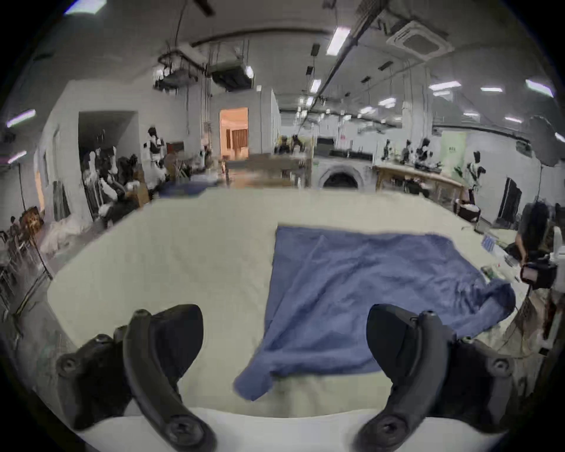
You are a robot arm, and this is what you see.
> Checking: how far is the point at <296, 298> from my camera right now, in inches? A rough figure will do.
Maybe 12 in.
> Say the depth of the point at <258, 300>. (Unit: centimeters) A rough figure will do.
31 cm from the camera.
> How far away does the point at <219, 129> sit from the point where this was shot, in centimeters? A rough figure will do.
The camera is 535 cm from the point at <219, 129>.
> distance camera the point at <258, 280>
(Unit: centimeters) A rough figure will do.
35 cm or so.
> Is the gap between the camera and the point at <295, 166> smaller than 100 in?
Yes
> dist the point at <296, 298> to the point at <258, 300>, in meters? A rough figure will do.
Close to 0.07 m.
